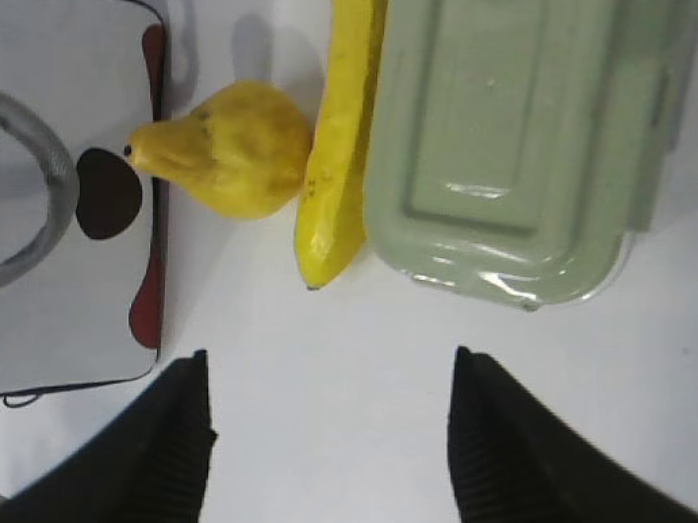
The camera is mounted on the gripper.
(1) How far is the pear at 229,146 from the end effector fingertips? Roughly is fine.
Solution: around 21 cm
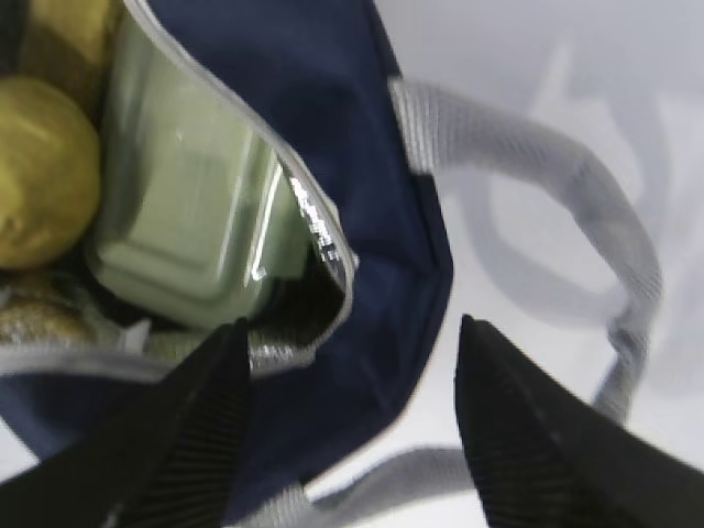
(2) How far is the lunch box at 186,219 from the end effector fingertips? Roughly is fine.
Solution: around 12 cm
